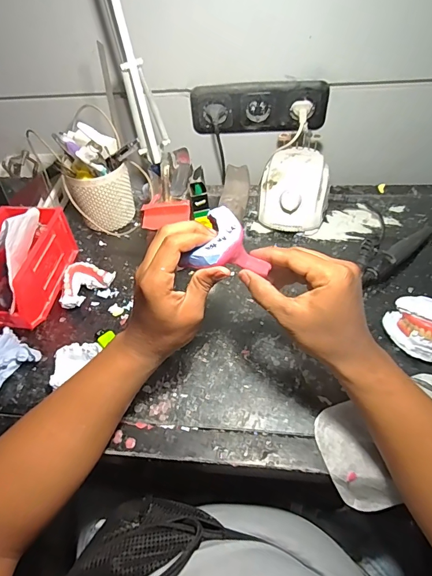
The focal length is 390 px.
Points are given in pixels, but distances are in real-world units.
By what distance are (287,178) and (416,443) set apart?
0.398 metres

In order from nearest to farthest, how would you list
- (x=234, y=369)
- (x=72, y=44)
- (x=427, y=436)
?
(x=427, y=436)
(x=234, y=369)
(x=72, y=44)

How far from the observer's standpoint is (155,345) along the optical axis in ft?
1.272

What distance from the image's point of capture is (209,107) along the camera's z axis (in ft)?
2.055

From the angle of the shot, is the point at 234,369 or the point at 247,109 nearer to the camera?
the point at 234,369

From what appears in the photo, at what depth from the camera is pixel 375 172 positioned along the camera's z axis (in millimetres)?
702

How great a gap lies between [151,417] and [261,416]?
12.3 cm

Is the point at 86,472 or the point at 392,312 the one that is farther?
the point at 392,312

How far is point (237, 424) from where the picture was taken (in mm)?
430

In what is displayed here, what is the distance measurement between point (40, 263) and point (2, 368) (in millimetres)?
142

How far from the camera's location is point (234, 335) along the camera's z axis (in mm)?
503

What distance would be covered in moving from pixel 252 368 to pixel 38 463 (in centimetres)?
24.3

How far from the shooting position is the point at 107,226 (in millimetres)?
628

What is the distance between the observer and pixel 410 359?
47.2cm

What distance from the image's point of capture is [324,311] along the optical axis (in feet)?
1.141

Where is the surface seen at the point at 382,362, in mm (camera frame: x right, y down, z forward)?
(151, 67, 361)

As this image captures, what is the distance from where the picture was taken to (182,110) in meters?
0.665

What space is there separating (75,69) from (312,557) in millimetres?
719

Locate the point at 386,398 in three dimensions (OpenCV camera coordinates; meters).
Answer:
(0.149, 0.096, 0.350)

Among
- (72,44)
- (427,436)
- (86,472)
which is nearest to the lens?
(427,436)

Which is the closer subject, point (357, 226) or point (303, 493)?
point (303, 493)

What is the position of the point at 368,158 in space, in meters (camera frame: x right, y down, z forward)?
(0.273, -0.234, 0.695)

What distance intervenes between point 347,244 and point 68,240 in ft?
1.402
